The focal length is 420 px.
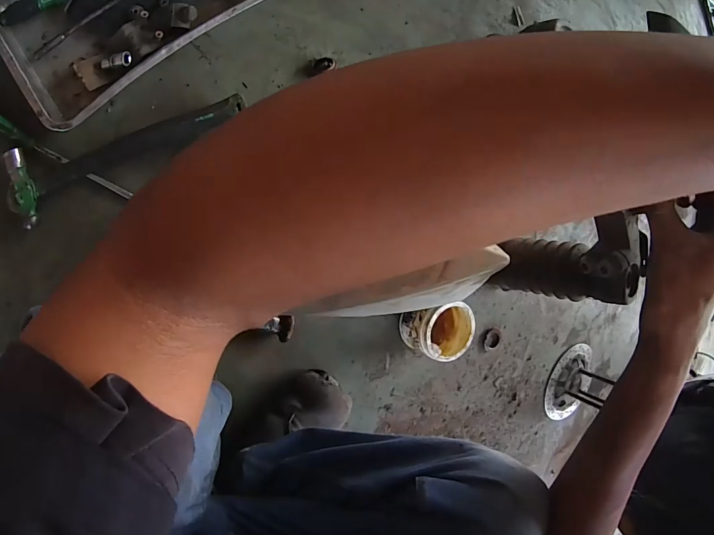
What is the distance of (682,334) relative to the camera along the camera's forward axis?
20.6 centimetres

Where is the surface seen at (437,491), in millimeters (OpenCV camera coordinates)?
(66, 184, 303)

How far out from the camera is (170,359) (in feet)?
0.36

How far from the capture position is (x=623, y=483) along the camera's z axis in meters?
0.25

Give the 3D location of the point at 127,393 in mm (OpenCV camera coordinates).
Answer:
(-61, 32, 95)

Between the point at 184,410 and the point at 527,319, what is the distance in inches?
34.19

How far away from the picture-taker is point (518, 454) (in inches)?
38.15

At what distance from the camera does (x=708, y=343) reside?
1.66 m

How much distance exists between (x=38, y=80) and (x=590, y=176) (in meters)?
0.64

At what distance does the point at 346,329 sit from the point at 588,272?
1.451 ft

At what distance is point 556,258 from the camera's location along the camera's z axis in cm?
32.1

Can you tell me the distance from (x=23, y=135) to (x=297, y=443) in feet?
1.90

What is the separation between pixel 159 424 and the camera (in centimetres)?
9.7

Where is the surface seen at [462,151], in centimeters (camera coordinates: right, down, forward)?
(2.4, -2.7, 9.0)

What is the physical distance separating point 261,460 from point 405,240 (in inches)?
20.20

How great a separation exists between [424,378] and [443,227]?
27.58 inches

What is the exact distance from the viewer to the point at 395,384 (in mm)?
732

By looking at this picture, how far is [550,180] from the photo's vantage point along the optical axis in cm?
8.9
